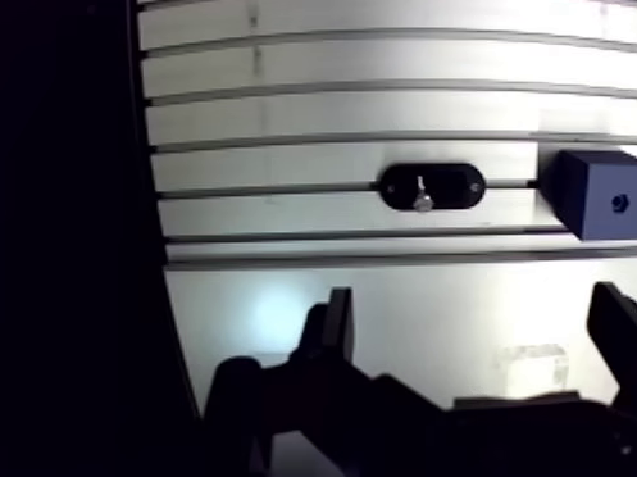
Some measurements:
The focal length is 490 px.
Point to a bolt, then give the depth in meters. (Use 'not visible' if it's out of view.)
423,194, 0.45 metres

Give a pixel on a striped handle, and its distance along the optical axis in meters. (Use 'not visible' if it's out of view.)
not visible

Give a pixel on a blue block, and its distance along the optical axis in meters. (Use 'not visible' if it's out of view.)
586,187, 0.42 metres

